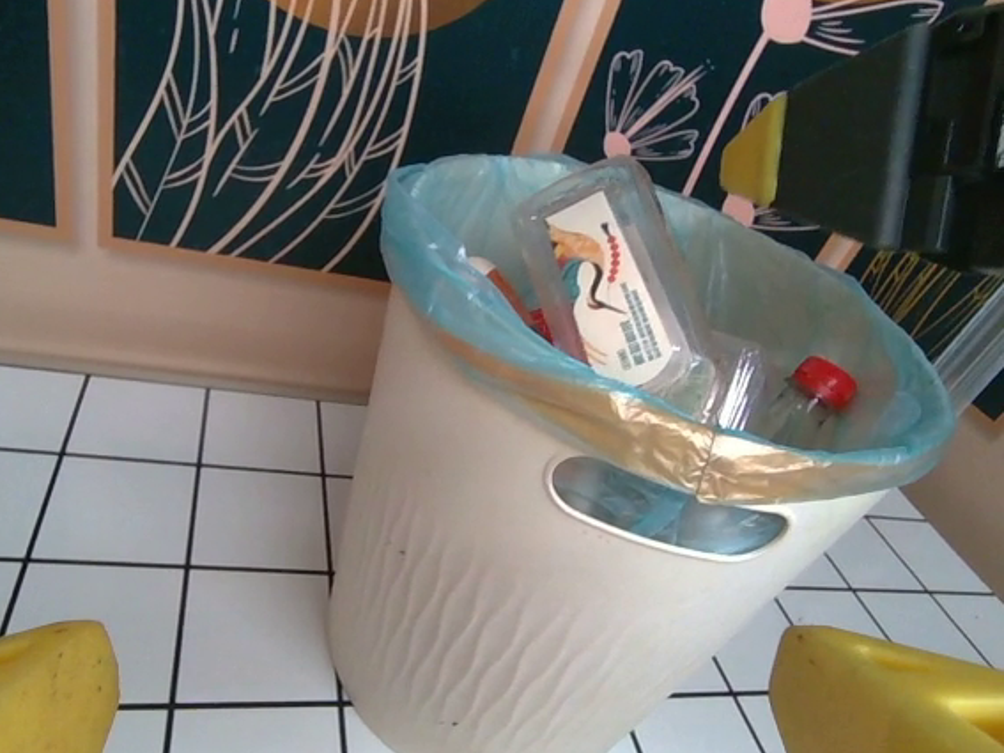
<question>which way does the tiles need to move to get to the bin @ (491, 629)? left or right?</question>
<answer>right</answer>
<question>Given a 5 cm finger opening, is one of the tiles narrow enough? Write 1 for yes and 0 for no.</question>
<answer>0</answer>
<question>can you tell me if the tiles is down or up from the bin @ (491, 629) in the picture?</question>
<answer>up</answer>
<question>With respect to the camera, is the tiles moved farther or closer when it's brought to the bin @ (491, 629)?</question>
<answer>closer</answer>
